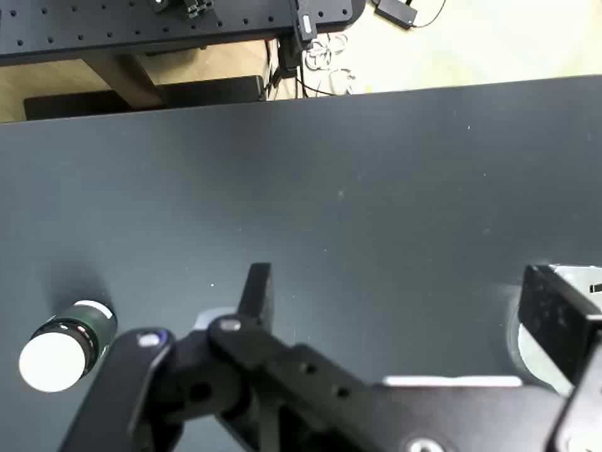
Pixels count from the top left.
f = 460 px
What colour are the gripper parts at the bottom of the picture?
The gripper parts are black.

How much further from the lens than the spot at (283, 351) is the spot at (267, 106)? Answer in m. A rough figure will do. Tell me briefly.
By about 0.46 m.

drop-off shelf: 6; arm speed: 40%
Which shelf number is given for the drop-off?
Shelf 6

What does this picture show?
A dark tabletop seen from above, with a small container lying at the left, black gripper parts along the bottom, and a perforated black surface and cables beyond the table's far edge.

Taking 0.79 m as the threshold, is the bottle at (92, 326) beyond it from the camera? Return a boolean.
false

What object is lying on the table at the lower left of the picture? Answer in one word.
Bottle

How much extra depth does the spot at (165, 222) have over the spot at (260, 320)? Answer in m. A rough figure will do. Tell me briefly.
About 0.42 m further away.

